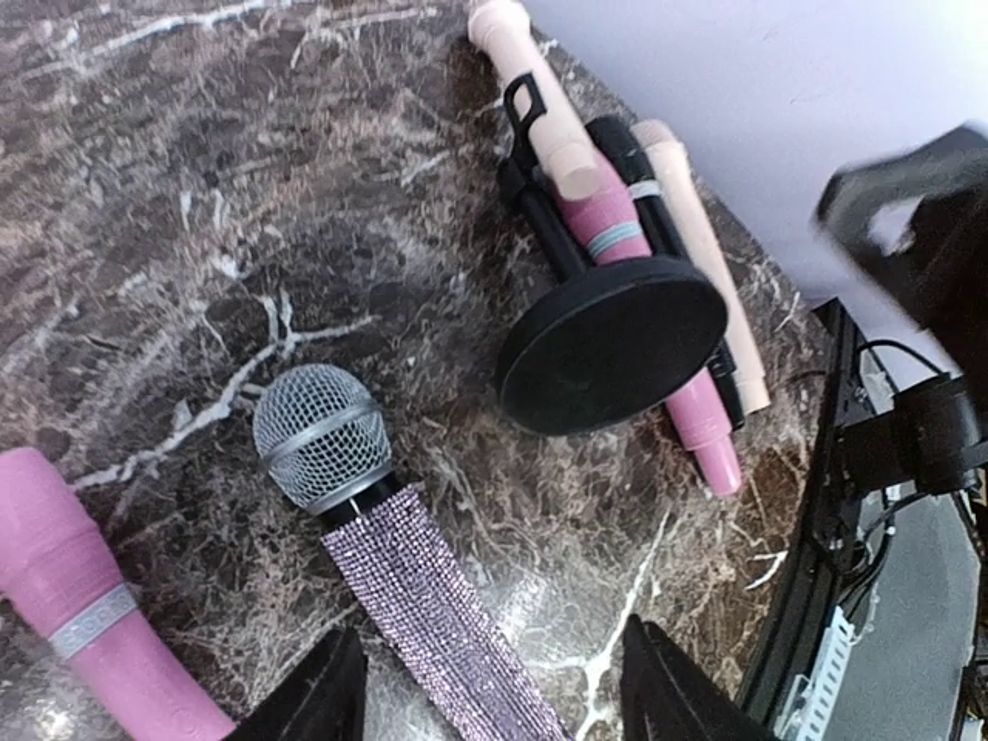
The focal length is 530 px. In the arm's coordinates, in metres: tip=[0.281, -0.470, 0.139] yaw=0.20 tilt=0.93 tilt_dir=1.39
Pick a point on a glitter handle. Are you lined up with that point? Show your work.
Glitter handle: pixel (399, 567)
Going straight down, the gripper lands at: (353, 620)
Gap right in the image ≈ 0.008 m
Gap up in the image ≈ 0.021 m
Image right, in the arm's axes = (cos(yaw), sin(yaw)) = (cos(0.20), sin(0.20)) = (0.980, 0.199)
Image up, in the arm's axes = (-sin(yaw), cos(yaw)) = (-0.199, 0.980)
Move = gap right × image right + gap up × image up = 0.008 × (0.980, 0.199) + 0.021 × (-0.199, 0.980) = (0.004, 0.022) m
Goal = tip + move = (0.281, -0.470) + (0.004, 0.022) = (0.285, -0.448) m
Length of the move = √(0.004² + 0.022²) = 0.022 m
Lined up (within 0.02 m)? 0.022 ≥ 0.02, so no
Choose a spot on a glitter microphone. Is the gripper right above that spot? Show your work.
Glitter microphone: pixel (320, 439)
Going straight down, the gripper lands at: (353, 620)
Gap right in the image ≈ -0.024 m
Gap up in the image ≈ 0.063 m
Image right, in the arm's axes = (cos(yaw), sin(yaw)) = (cos(0.20), sin(0.20)) = (0.980, 0.199)
Image up, in the arm's axes = (-sin(yaw), cos(yaw)) = (-0.199, 0.980)
Move = gap right × image right + gap up × image up = -0.024 × (0.980, 0.199) + 0.063 × (-0.199, 0.980) = (-0.036, 0.057) m
Goal = tip + move = (0.281, -0.470) + (-0.036, 0.057) = (0.245, -0.413) m
Length of the move = √((-0.036)² + 0.057²) = 0.067 m
Lined up (within 0.02 m)? 0.067 ≥ 0.02, so no
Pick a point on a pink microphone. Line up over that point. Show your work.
Pink microphone: pixel (59, 571)
Going straight down, the gripper lands at: (353, 620)
Gap right in the image ≈ -0.109 m
Gap up in the image ≈ 0.005 m
Image right, in the arm's axes = (cos(yaw), sin(yaw)) = (cos(0.20), sin(0.20)) = (0.980, 0.199)
Image up, in the arm's axes = (-sin(yaw), cos(yaw)) = (-0.199, 0.980)
Move = gap right × image right + gap up × image up = -0.109 × (0.980, 0.199) + 0.005 × (-0.199, 0.980) = (-0.108, -0.017) m
Goal = tip + move = (0.281, -0.470) + (-0.108, -0.017) = (0.173, -0.487) m
Length of the move = √((-0.108)² + (-0.017)²) = 0.109 m
Lined up before the move (within 0.02 m)? 0.109 ≥ 0.02, so no
